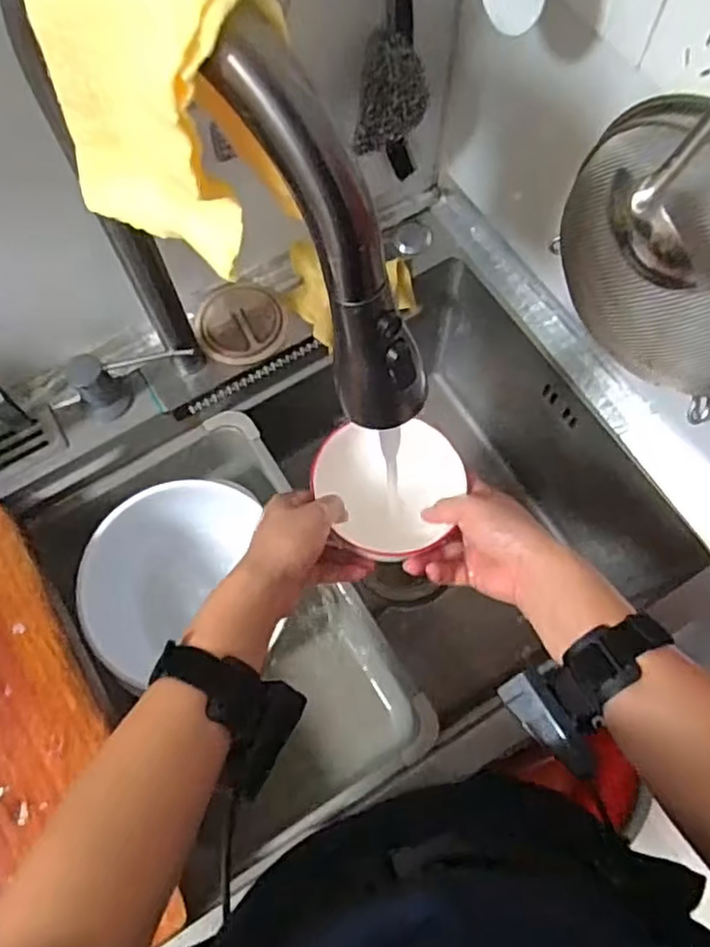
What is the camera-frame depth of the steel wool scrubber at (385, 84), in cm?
47.3
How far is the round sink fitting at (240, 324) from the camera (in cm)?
59.0
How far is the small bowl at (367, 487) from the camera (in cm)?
51.0
